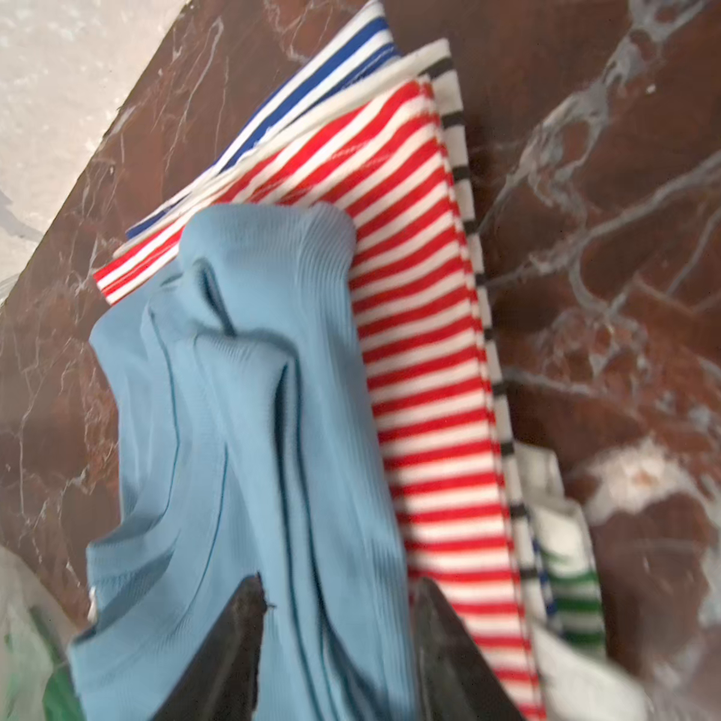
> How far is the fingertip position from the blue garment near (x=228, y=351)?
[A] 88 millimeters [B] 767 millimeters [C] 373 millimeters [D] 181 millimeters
[A] 88 millimeters
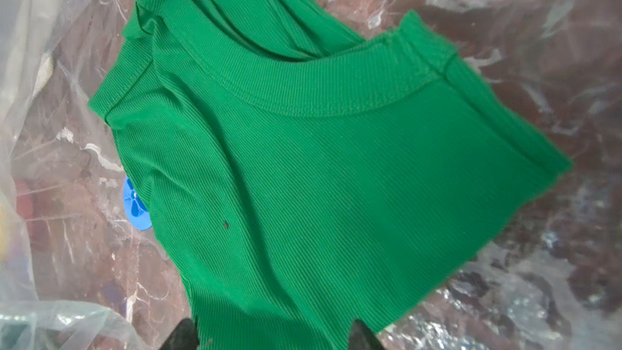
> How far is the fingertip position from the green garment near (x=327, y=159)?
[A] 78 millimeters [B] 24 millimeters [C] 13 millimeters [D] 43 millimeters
[A] 78 millimeters
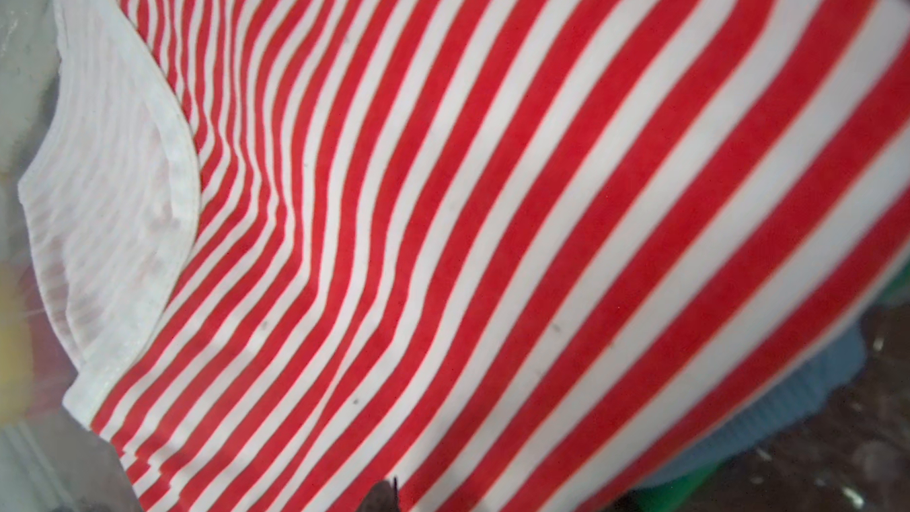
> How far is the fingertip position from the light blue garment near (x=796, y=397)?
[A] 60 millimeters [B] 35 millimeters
[A] 60 millimeters
